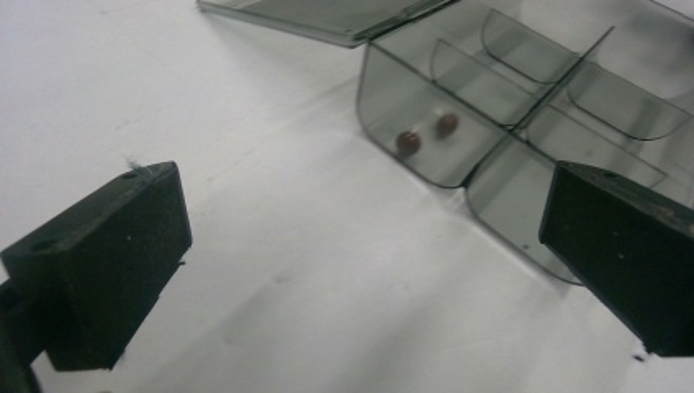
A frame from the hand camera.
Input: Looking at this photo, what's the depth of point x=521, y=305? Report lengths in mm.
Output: ~132 mm
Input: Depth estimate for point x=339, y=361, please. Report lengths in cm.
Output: ~11.1 cm
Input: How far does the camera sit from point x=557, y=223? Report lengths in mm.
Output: ~81 mm
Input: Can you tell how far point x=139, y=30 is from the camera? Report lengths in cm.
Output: ~18.9 cm
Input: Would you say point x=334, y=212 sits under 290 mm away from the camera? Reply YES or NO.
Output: YES
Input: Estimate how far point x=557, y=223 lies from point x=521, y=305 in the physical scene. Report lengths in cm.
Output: ~6.5 cm
